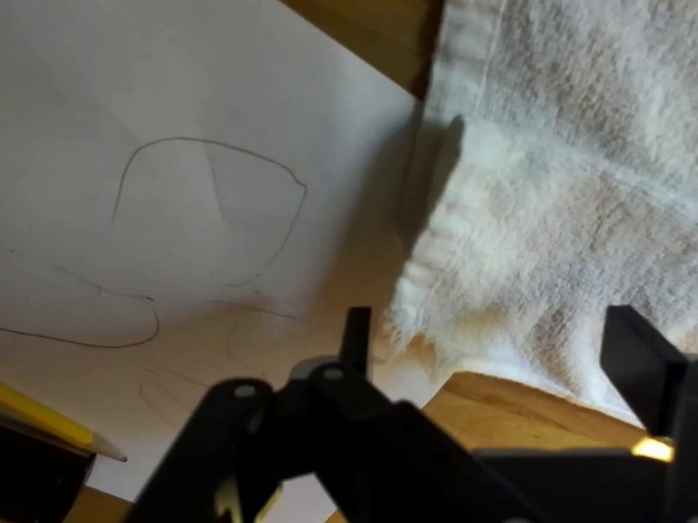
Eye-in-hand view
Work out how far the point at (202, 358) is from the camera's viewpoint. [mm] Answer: 211 mm.
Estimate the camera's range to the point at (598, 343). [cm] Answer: About 18.8 cm from the camera.
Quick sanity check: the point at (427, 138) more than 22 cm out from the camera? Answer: nope
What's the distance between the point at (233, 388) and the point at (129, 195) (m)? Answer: Close to 0.095 m.
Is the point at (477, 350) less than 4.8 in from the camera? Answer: nope
